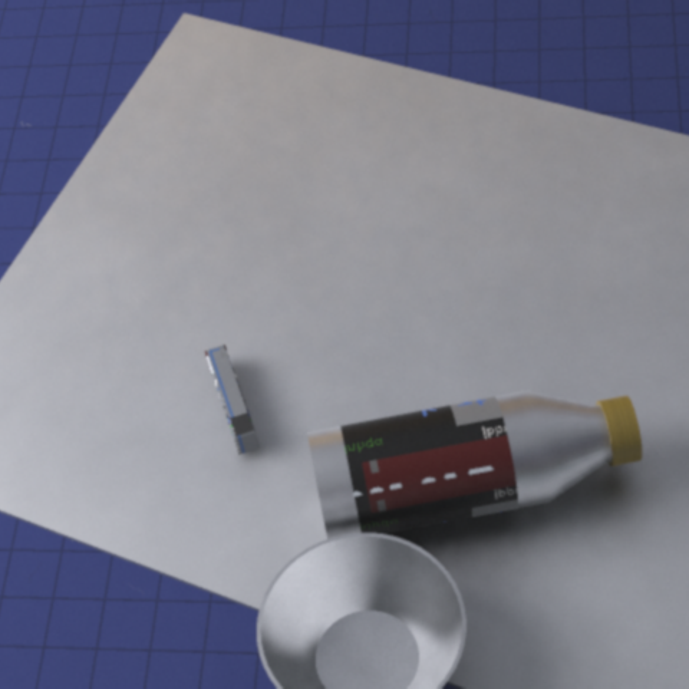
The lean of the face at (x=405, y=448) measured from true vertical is 82°.
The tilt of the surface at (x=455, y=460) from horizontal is 29°.
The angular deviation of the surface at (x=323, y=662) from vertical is 88°.
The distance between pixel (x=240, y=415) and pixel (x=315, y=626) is 11 centimeters.
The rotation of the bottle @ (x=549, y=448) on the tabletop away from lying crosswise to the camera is 9°.
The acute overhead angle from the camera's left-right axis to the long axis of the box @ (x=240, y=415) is 72°.
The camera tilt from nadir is 36°.
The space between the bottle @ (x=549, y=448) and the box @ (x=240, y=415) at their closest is 3 centimeters.
